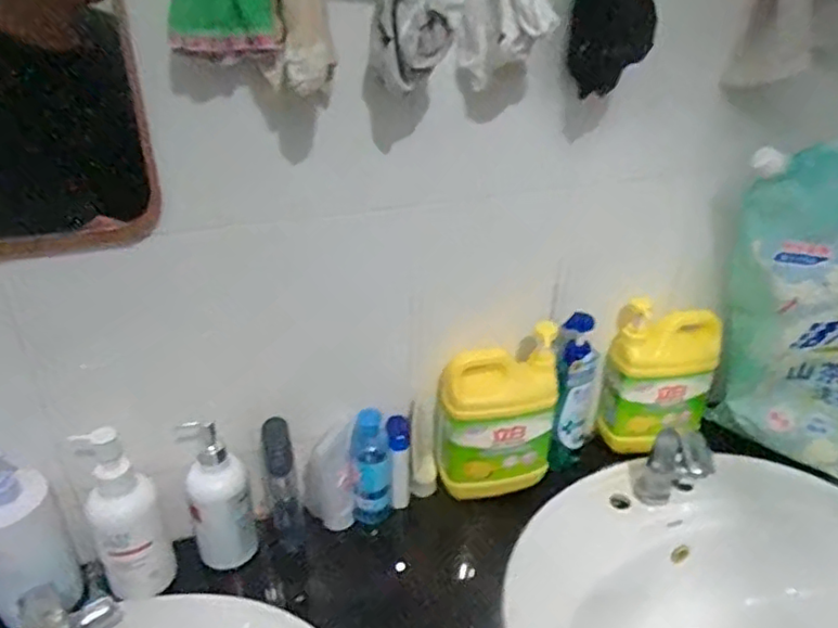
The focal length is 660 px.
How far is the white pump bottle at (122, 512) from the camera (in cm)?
71.6
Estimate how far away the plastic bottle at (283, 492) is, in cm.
79.4
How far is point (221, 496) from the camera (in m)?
0.742
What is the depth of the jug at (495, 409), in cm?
87.2
